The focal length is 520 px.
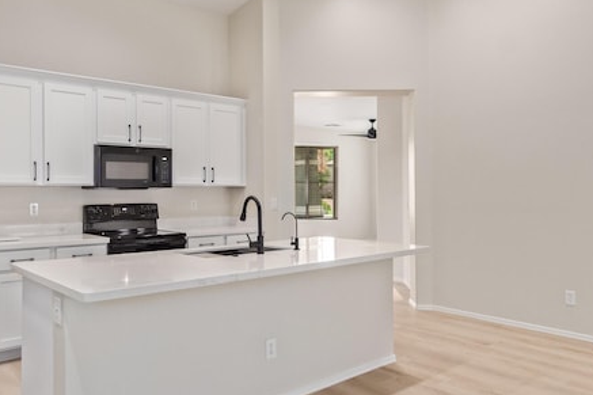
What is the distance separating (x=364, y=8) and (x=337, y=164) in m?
6.78

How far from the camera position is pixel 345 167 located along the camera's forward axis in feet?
40.1

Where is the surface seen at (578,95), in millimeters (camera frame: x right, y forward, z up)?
(2366, 4385, 855)

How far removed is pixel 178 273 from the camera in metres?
2.42

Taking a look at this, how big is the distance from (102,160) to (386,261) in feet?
8.45

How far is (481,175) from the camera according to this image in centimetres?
507

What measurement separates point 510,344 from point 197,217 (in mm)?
3231

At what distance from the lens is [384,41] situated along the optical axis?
5.42m

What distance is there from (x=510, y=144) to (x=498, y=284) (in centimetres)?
132

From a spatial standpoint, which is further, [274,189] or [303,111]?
[303,111]

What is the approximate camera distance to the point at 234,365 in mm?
2797

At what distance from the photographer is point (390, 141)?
702cm

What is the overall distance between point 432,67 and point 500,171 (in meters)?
1.32

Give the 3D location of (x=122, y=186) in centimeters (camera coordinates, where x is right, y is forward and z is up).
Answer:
(-155, 461, 10)

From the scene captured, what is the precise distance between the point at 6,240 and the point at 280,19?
338 centimetres

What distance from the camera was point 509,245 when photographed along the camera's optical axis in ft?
16.0

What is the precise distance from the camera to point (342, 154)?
1221cm

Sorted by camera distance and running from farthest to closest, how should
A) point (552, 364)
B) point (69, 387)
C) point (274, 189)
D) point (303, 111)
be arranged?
point (303, 111), point (274, 189), point (552, 364), point (69, 387)

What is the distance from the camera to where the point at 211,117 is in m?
5.33

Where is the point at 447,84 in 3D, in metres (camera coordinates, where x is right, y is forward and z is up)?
(1.54, 5.32, 1.15)

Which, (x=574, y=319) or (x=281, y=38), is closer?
(x=574, y=319)

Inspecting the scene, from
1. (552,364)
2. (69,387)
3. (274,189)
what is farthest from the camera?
(274,189)

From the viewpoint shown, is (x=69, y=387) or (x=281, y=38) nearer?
(x=69, y=387)
